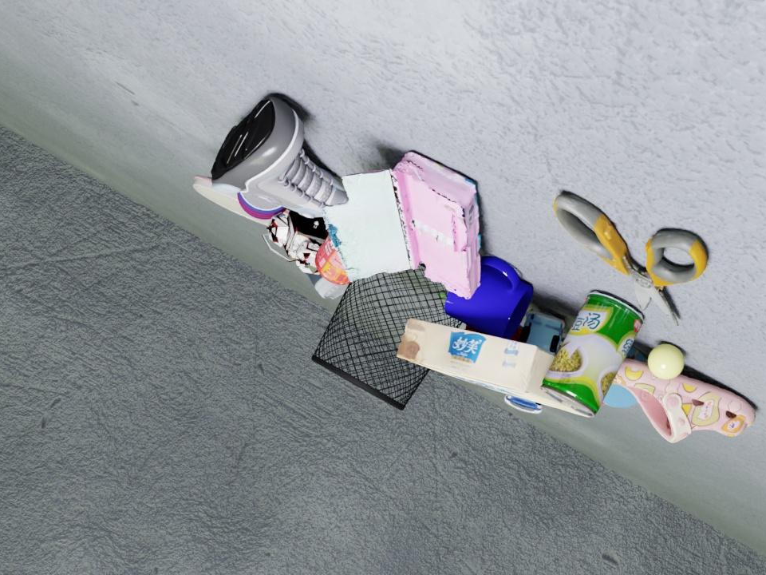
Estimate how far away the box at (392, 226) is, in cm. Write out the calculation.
Endpoints: (322, 216), (480, 216)
Actual size ≈ 16.7 cm
Apparent size = 480 − 322 = 158 px
Focal length ≈ 730 px
Depth = focal length × actual size ÷ apparent size = 730 × 16.7 ÷ 158 = 77.2 cm
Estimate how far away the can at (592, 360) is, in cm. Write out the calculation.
Endpoints: (617, 296), (564, 400)
Actual size ≈ 12.4 cm
Apparent size = √((617 − 564)² + (400 − 296)²) = 117 px
Depth = focal length × actual size ÷ apparent size = 730 × 12.4 ÷ 117 = 77.4 cm
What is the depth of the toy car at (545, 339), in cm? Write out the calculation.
Endpoints: (547, 312), (518, 409)
Actual size ≈ 14.1 cm
Apparent size = √((547 − 518)² + (409 − 312)²) = 101 px
Depth = focal length × actual size ÷ apparent size = 730 × 14.1 ÷ 101 = 101.9 cm
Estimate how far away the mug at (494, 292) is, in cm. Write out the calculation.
Endpoints: (447, 293), (513, 335)
Actual size ≈ 9.7 cm
Apparent size = √((513 − 447)² + (335 − 293)²) = 78 px
Depth = focal length × actual size ÷ apparent size = 730 × 9.7 ÷ 78 = 90.8 cm
